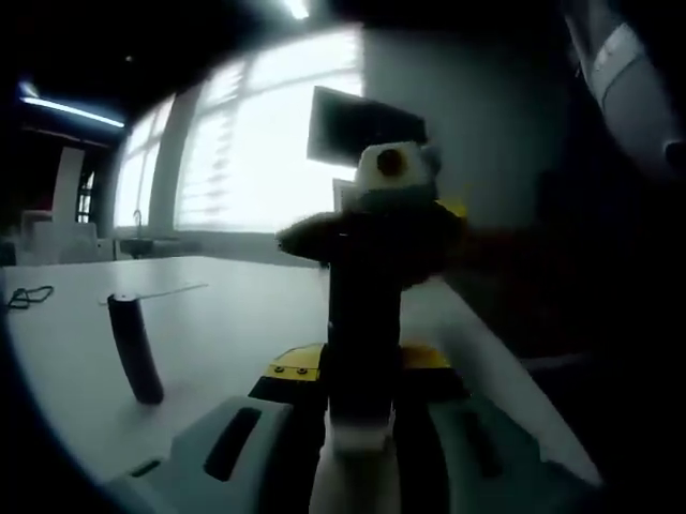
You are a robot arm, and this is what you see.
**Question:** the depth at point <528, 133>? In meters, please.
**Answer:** Depth: 0.850 meters.

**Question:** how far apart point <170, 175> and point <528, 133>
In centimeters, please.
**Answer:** 301.7 centimeters or so.

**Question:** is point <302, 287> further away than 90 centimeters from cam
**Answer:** No.

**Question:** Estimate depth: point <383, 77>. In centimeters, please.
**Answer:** 112.1 centimeters or so.

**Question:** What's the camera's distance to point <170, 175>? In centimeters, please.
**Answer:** Roughly 170.9 centimeters from the viewpoint.

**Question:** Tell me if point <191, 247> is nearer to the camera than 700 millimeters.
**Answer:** No.

